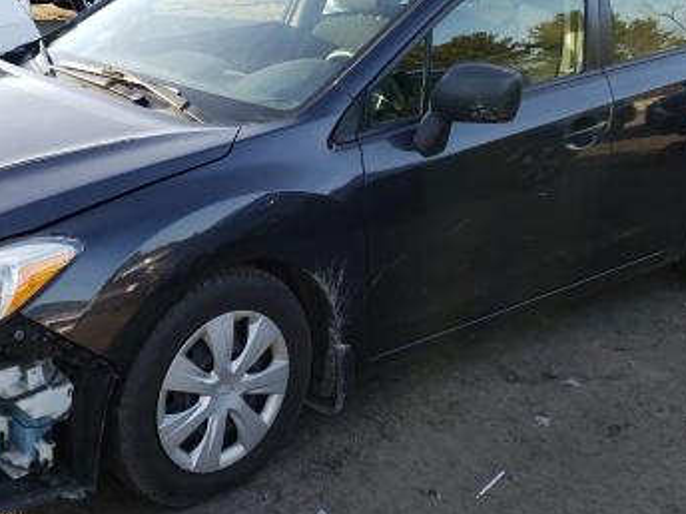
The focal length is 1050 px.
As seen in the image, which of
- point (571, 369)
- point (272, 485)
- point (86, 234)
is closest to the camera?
point (86, 234)

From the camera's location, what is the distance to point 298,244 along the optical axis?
3.08 m

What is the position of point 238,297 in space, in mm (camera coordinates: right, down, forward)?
(-296, 115, 2948)

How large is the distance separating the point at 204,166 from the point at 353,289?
2.21 ft

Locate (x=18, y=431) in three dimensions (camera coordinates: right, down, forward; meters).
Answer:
(-0.83, 0.45, 2.65)

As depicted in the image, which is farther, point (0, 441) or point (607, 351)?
point (607, 351)

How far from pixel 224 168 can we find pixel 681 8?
2509 millimetres

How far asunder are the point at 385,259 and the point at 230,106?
27.4 inches

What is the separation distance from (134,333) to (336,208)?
2.54 feet

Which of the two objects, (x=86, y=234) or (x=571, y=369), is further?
(x=571, y=369)

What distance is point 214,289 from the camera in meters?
2.89

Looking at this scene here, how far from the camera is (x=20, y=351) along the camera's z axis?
101 inches

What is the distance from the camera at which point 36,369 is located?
2.63 meters

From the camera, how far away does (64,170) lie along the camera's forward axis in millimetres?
2778

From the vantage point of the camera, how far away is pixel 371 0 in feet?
11.7

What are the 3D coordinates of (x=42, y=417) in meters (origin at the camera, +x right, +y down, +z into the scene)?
(-0.77, 0.41, 2.64)

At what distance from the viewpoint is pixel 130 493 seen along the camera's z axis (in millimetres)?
3013

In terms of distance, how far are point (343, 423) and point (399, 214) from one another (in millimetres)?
804

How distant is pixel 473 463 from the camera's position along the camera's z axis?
3.52 metres

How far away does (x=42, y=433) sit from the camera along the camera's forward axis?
2.65 metres

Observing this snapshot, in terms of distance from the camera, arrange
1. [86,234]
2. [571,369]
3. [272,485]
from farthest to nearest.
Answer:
[571,369], [272,485], [86,234]

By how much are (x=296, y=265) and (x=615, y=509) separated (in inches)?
48.5

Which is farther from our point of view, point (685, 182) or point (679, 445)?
point (685, 182)
